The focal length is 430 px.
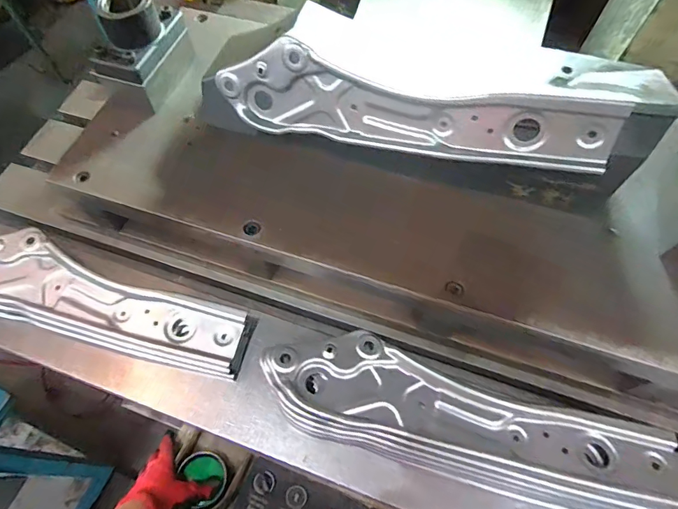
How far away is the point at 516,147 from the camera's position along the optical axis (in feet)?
1.531

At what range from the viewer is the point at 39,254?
589 mm

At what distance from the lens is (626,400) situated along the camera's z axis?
531 millimetres

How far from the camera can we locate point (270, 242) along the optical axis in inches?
25.78

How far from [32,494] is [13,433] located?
297 mm

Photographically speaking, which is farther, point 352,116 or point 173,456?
point 173,456

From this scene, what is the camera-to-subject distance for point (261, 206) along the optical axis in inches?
24.94

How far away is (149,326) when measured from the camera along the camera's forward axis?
55.5 centimetres

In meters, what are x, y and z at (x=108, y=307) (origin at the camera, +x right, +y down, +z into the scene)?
(-0.312, 0.072, 0.559)

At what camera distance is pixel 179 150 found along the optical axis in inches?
22.85

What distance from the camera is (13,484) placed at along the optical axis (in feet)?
2.885

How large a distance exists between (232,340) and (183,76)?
0.403 meters

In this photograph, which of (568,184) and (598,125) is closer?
(598,125)

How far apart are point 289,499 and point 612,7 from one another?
44.01 inches

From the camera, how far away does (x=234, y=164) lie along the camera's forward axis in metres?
0.607

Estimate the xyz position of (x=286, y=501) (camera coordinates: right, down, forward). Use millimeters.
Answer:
(-76, 350, 605)

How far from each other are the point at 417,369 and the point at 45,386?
4.923 feet

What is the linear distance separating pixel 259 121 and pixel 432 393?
0.393 meters

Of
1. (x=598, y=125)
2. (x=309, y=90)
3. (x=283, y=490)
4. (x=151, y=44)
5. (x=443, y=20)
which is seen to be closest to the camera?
(x=598, y=125)

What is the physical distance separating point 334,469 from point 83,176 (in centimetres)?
50.2

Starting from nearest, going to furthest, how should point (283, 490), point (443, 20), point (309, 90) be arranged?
point (309, 90)
point (283, 490)
point (443, 20)

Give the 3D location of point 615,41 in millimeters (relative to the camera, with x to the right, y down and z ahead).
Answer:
(516, -399, 837)

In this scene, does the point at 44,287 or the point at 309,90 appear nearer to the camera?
the point at 309,90
